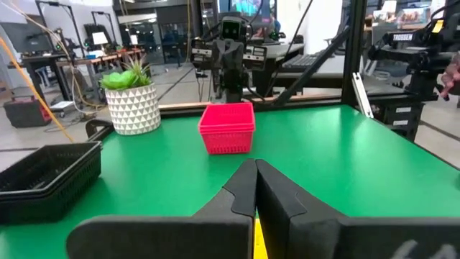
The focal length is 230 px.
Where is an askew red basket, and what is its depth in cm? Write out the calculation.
Position in the image: (219, 128)
Opposite edges: (199, 130), (254, 127)
Size in pixels = sqrt((254 - 199)^2 + (130 - 127)^2) = 55 px
Real size ≈ 11.0 cm
Distance from the camera = focal length * real size / size in pixels = 230 * 11.0 / 55 = 46.0 cm
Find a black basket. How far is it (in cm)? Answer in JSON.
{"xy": [36, 197], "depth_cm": 30.7}
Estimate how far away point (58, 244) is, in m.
0.297
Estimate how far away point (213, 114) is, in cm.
58.5
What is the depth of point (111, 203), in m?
0.369
